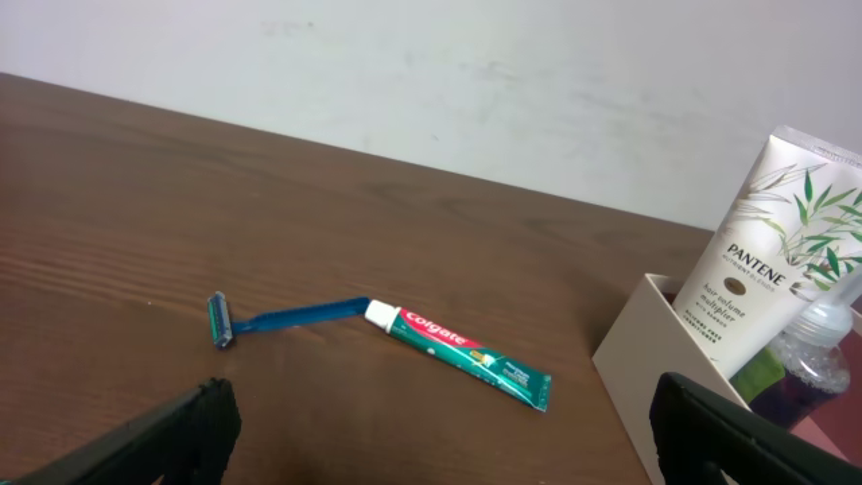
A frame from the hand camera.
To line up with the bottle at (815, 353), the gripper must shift right.
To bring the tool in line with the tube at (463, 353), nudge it right.
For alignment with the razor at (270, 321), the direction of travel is left.
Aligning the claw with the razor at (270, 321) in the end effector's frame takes 0.119 m to the left and 0.116 m down.
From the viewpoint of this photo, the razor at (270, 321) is 0.315 m away.
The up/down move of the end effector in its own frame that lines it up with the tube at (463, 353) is 0.137 m down.
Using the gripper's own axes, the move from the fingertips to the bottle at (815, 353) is 0.224 m to the right, 0.097 m down and 0.130 m forward.
